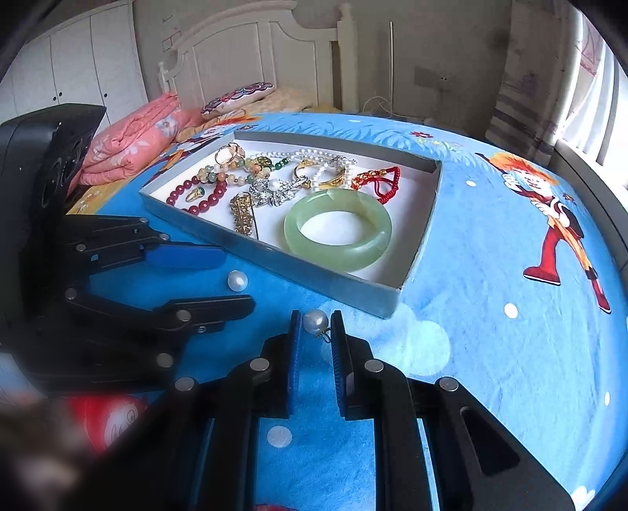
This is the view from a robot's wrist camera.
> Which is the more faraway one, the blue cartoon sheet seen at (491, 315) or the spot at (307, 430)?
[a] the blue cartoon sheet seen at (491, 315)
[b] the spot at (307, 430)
a
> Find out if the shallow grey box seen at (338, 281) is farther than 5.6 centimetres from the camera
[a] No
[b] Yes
b
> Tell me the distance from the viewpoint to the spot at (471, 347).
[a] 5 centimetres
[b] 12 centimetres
b
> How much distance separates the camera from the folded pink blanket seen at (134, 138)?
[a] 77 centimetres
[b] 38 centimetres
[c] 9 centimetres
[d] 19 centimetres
a
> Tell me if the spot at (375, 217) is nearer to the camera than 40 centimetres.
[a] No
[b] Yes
b
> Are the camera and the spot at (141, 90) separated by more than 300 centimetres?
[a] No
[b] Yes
a
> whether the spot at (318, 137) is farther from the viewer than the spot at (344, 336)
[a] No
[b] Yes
b
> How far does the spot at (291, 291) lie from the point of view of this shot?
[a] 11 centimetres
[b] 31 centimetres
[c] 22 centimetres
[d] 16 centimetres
d
